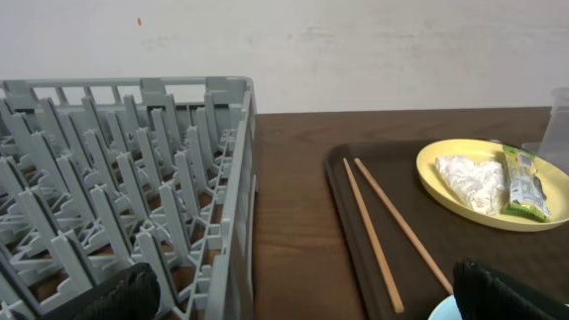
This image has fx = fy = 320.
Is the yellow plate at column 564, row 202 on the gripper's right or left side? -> Going by the photo, right.
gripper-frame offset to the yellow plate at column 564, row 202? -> Shift 0.301 m right, 0.127 m down and 0.240 m forward.
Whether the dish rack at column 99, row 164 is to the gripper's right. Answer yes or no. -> no
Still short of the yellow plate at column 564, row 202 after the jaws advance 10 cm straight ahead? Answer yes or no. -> yes
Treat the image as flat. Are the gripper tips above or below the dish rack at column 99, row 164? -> The gripper tips appear below the dish rack at column 99, row 164 in the image.
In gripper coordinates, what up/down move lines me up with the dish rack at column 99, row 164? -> For the arm to point straight at the dish rack at column 99, row 164, its up/down shift in the end effector's frame is 0.082 m down.
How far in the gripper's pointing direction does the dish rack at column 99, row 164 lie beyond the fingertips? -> Approximately 0.245 m.
